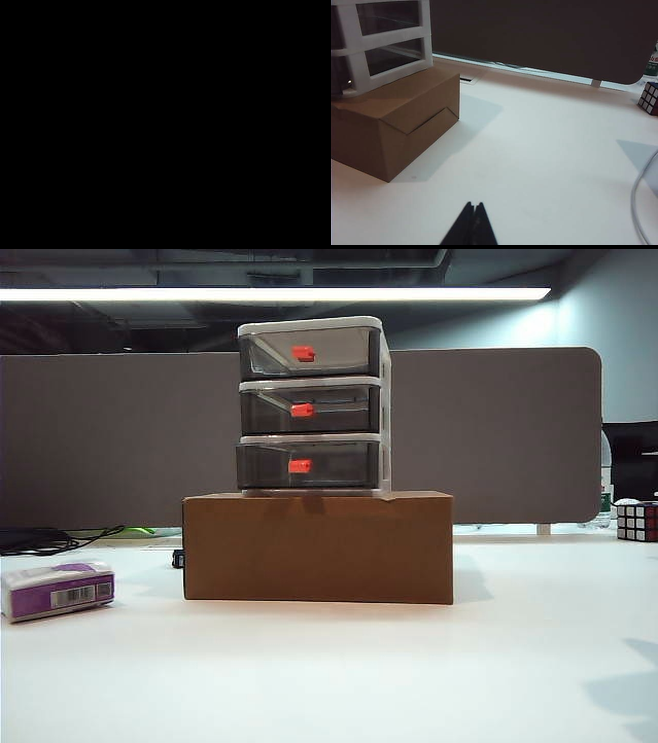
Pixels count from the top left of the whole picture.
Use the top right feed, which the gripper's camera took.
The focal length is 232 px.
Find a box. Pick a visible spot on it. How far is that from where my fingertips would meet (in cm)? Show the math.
Where the fingertips would meet: at (475, 212), depth ≈ 9.6 cm
Box: at (393, 123), depth ≈ 26.0 cm
Forward = object depth − fingertip depth = 26.0 − 9.6 = 16.4 cm
Right of the fingertips ≈ -10.7 cm
Down from the fingertips ≈ -3.5 cm
Total distance = √(forward² + right² + down²) = √(16.4² + (-10.7)² + (-3.5)²) = 19.9 cm
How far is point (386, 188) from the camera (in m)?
0.28
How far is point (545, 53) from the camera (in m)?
0.61
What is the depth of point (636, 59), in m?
0.56
